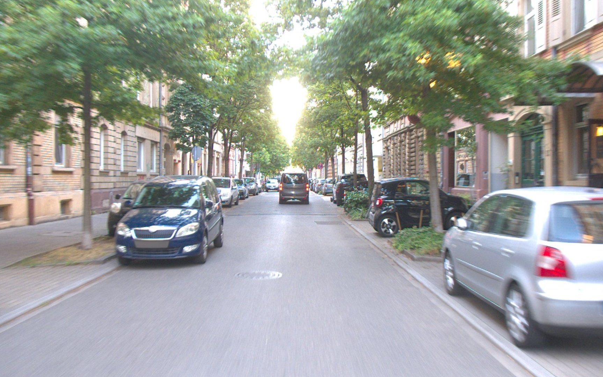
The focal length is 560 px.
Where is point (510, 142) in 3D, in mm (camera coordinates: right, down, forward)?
(6540, -1358, 17530)

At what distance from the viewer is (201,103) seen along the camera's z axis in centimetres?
2361

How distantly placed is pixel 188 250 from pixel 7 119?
166 inches

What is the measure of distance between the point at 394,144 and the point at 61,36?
31.1m

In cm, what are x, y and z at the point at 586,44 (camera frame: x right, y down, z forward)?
(671, -322, 1312)

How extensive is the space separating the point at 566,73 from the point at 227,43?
7.59 m

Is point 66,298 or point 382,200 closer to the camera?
point 66,298

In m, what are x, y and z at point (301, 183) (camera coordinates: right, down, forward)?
(0.01, -0.25, 34.03)

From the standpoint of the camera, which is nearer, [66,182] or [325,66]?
[325,66]

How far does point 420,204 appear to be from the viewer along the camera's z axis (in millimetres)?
15302

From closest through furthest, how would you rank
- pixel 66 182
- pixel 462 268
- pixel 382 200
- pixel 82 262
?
pixel 462 268
pixel 82 262
pixel 382 200
pixel 66 182

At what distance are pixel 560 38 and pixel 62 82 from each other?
11.7 meters

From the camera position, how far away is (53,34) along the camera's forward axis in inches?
366

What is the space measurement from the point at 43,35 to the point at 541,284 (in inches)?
322

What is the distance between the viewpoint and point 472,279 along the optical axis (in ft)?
22.6

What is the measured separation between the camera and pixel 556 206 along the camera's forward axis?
5.15 metres

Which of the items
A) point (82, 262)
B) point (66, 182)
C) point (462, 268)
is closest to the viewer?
point (462, 268)

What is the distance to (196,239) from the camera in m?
10.3

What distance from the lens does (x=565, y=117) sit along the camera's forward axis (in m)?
14.2

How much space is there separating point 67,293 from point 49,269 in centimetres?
233

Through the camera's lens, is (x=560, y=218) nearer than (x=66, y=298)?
Yes

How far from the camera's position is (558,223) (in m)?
5.04

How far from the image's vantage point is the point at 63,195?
19.4 metres
